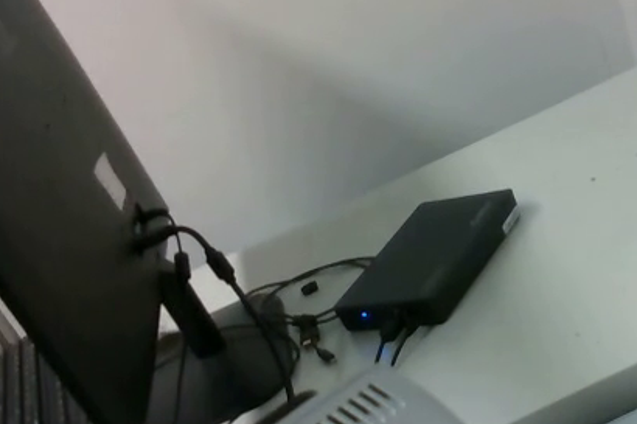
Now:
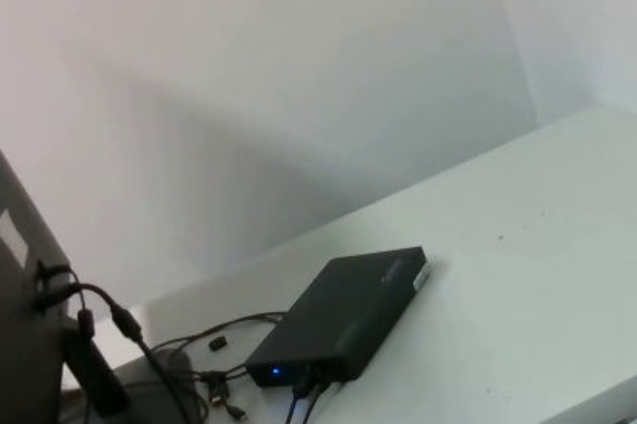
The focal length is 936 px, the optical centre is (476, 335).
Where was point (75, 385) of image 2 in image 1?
[173, 328]
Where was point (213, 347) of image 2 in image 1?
[305, 291]
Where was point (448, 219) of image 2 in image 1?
[539, 162]
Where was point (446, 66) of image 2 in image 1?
[540, 3]
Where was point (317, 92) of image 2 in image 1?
[408, 34]
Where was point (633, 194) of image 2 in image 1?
out of view
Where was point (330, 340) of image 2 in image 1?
[417, 283]
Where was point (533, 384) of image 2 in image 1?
[624, 327]
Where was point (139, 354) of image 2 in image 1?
[234, 299]
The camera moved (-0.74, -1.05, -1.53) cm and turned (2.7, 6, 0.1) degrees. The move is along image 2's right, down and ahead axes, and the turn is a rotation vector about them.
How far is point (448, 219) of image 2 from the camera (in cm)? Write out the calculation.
In image 1: (539, 162)
Lens distortion: small
Corrected for the turn = (539, 162) rotated by (-2.7, -6, -0.1) degrees = (440, 207)
Disparity in y = 207 - 219 = -12 px
Pixels from centre = 207 - 335 = -128 px
Depth = (focal length × move down - pixels from centre × move ahead) / disparity = (936 × (-1.05) - (-128) × (-1.53)) / (-12) = (-982.8 - 195.84) / (-12) = -1178.64 / (-12) = 98.2 cm
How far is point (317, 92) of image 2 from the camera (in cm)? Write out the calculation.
In image 1: (408, 34)
Lens distortion: small
Corrected for the turn = (408, 34) rotated by (-2.7, -6, -0.1) degrees = (309, 79)
Disparity in y = 79 - 92 = -13 px
Pixels from centre = 79 - 335 = -256 px
Depth = (focal length × move down - pixels from centre × move ahead) / disparity = (936 × (-1.05) - (-256) × (-1.53)) / (-13) = (-982.8 - 391.68) / (-13) = -1374.48 / (-13) = 105.7 cm
